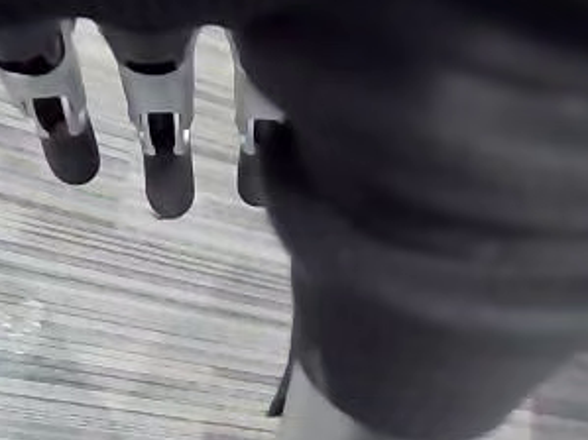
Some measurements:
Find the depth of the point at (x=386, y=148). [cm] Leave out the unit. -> 6.8
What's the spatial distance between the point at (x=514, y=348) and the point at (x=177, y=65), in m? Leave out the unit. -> 0.109
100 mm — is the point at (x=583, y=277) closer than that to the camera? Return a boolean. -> True
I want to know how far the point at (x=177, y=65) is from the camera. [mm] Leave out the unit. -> 154
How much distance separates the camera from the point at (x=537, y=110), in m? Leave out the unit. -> 0.064
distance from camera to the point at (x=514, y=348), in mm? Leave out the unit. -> 82
